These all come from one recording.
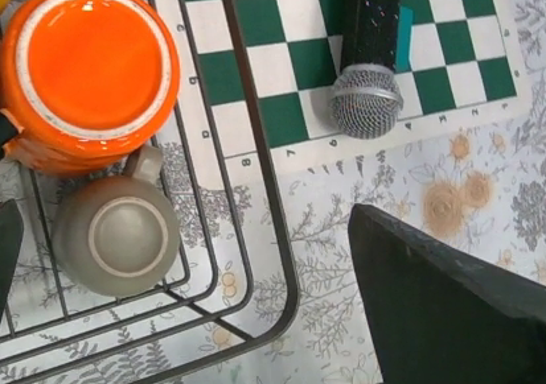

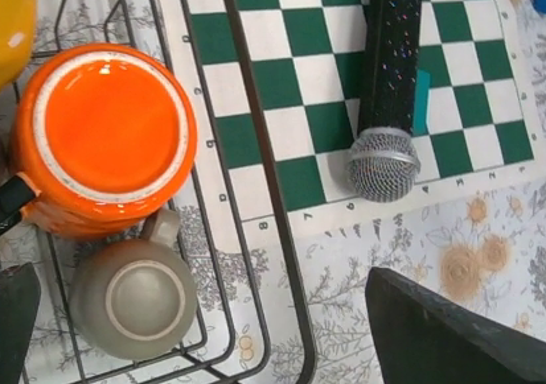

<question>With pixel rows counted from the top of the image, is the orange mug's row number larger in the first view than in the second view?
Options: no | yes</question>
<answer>no</answer>
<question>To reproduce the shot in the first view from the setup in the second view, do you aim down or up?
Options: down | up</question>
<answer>down</answer>
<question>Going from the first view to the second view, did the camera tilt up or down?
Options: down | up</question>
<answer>up</answer>
